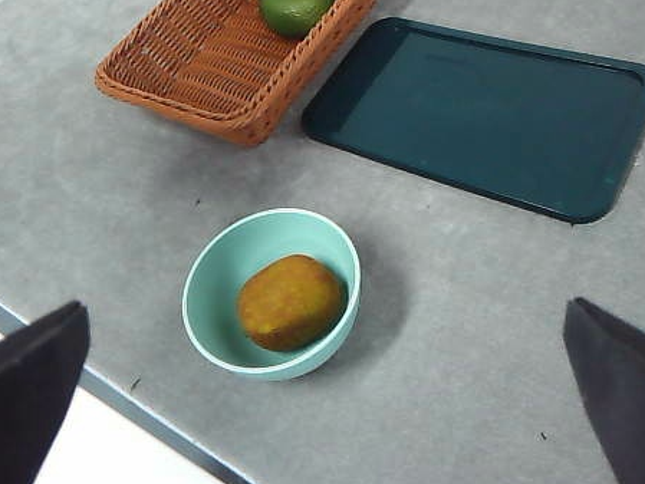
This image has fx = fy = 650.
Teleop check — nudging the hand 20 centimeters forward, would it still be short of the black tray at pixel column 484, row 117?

yes

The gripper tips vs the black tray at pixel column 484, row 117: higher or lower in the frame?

The gripper tips are lower in the frame.

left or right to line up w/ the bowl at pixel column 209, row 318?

It's left for the bowl at pixel column 209, row 318.

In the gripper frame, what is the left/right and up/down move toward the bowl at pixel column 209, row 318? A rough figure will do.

Shift 8 centimeters to the left and 18 centimeters down.

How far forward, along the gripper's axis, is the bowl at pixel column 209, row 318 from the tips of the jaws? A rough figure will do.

Around 27 centimeters forward.

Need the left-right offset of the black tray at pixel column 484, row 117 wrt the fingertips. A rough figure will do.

13 centimeters to the right, roughly.

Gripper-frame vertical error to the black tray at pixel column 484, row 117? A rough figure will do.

The gripper should go 9 centimeters down.

